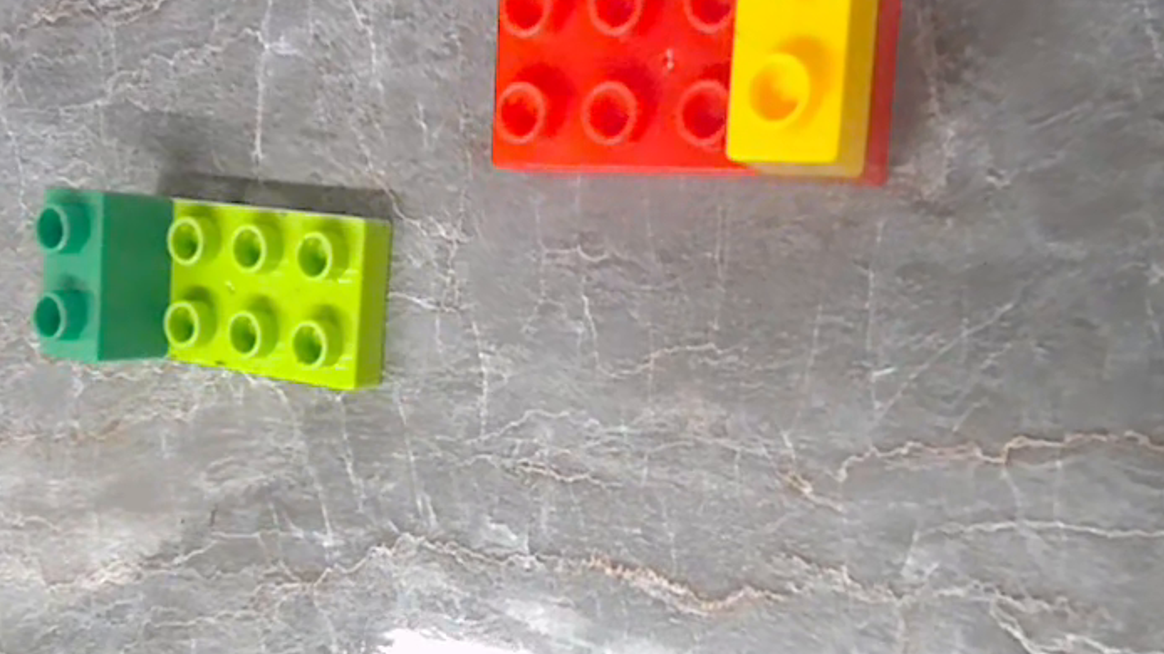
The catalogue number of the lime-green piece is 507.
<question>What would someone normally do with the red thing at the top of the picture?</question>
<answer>It is a toy building brick, normally clicked together with others to build things.</answer>
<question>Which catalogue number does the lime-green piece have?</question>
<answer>Number 507.</answer>
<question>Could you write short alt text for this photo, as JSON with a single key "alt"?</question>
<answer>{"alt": "Colourful plastic toy bricks on a grey, veined stone-look surface"}</answer>
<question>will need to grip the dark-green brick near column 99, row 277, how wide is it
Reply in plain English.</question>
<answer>The dark-green brick near column 99, row 277 measures 1 in across.</answer>
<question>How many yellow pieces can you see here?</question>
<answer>Just one.</answer>
